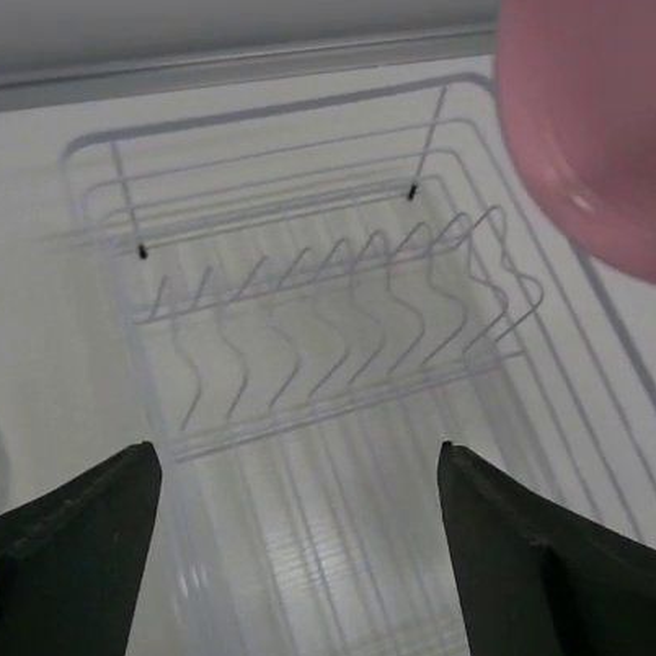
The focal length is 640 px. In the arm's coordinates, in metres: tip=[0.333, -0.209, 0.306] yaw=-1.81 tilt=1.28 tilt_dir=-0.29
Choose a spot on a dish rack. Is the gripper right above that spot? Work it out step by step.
Dish rack: at (341, 289)
Going straight down, the gripper lands at: (234, 585)
Gap right in the image ~ 0.073 m
Gap up in the image ~ 0.227 m
Image right, in the arm's axes = (cos(yaw), sin(yaw)) = (cos(-1.81), sin(-1.81)) = (-0.237, -0.972)
Image up, in the arm's axes = (-sin(yaw), cos(yaw)) = (0.972, -0.237)
Move = gap right * image right + gap up * image up = 0.073 * (-0.237, -0.972) + 0.227 * (0.972, -0.237) = (0.203, -0.125) m
New position = tip + move = (0.333, -0.209) + (0.203, -0.125) = (0.536, -0.334) m
Length of the move = sqrt(0.203**2 + (-0.125)**2) = 0.238 m
Lined up (within 0.02 m)? 0.238 >= 0.02, so no
